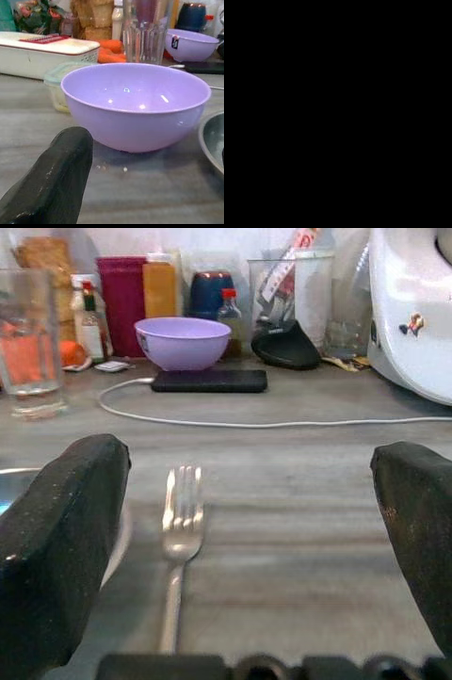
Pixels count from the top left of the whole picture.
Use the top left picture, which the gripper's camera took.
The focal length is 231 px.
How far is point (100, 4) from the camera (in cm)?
56.5
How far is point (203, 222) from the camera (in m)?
0.161
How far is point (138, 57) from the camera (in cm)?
39.0
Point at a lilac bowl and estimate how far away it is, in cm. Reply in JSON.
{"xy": [136, 103], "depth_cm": 27.1}
